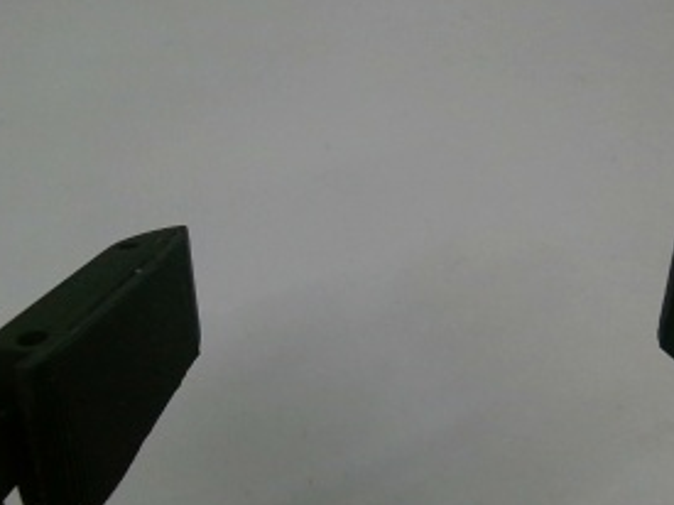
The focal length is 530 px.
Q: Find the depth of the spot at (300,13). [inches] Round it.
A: 12 in
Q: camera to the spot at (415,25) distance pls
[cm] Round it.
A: 30 cm
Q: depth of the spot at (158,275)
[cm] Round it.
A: 8 cm
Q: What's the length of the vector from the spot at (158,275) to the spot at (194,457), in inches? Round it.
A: 4 in
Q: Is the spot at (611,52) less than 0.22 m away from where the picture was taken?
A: nope
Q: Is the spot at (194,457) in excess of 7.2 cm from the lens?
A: yep
